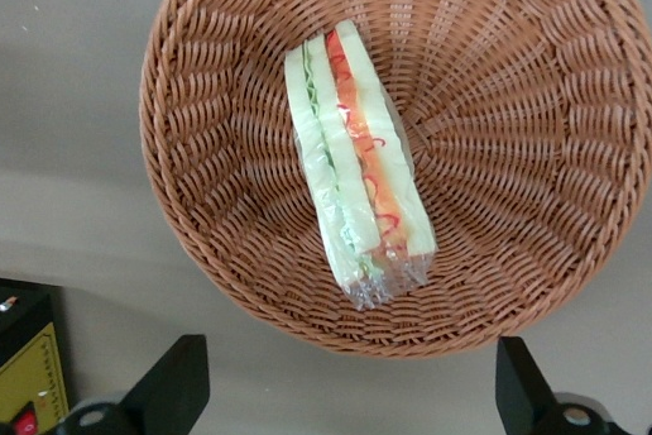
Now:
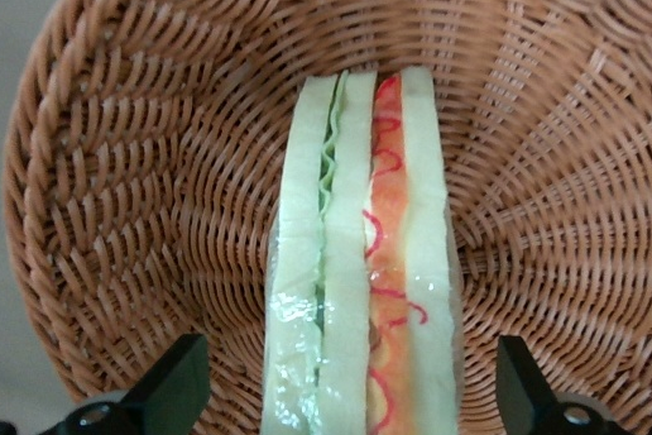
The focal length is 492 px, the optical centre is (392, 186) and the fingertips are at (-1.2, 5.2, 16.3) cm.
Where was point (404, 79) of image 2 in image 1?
[338, 29]
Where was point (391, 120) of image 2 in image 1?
[339, 56]
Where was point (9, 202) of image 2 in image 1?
[147, 145]
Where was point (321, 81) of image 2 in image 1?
[294, 51]
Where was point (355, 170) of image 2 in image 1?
[326, 87]
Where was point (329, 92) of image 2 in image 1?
[300, 55]
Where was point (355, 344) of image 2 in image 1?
[352, 166]
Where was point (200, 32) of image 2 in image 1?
[218, 52]
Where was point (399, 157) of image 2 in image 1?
[348, 72]
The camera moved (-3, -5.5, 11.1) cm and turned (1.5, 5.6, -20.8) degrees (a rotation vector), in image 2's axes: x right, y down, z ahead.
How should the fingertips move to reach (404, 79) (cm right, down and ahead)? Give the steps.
In image 1: (338, 29)
Lens distortion: small
With the camera's turn undone = (338, 29) rotated by (-1.5, -5.6, 20.8) degrees = (348, 24)
Parallax in x = 348 - 404 = -56 px
Pixels from centre = 348 - 392 = -44 px
Depth = (focal length × move right - pixels from centre × move ahead) / parallax = (492 × (-3) - (-44) × 11.1) / (-56) = (-1476 - (-488.4)) / (-56) = -987.6 / (-56) = 17.6 cm
Right of the camera = (x - centre x) × depth / focal length = (404 - 392) × 17.6 / 492 = 0.4 cm
Down from the camera = (y - centre y) × depth / focal length = (79 - 186) × 17.6 / 492 = -3.8 cm
From the fingertips = (right, down, depth) - fingertips = (0.4, -3.8, 17.6) - (-1.2, 5.2, 16.3) = (1.6, -9.0, 1.3) cm
Would the fingertips close on that exact spot? no
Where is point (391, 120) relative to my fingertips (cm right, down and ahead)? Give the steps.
In image 1: (339, 56)
Lens distortion: small
With the camera's turn undone = (339, 56) rotated by (-1.5, -5.6, 20.8) degrees = (339, 49)
Parallax in y = 49 - 120 = -71 px
Pixels from centre = 49 - 186 = -137 px
Depth = (focal length × move down - pixels from centre × move ahead) / parallax = (492 × (-5.5) - (-137) × 11.1) / (-71) = (-2706 - (-1520.7)) / (-71) = -1185.3 / (-71) = 16.7 cm
Right of the camera = (x - centre x) × depth / focal length = (391 - 392) × 16.7 / 492 = 0.0 cm
Down from the camera = (y - centre y) × depth / focal length = (120 - 186) × 16.7 / 492 = -2.2 cm
From the fingertips = (right, down, depth) - fingertips = (0.0, -2.2, 16.7) - (-1.2, 5.2, 16.3) = (1.2, -7.4, 0.4) cm
Would the fingertips close on that exact spot? no
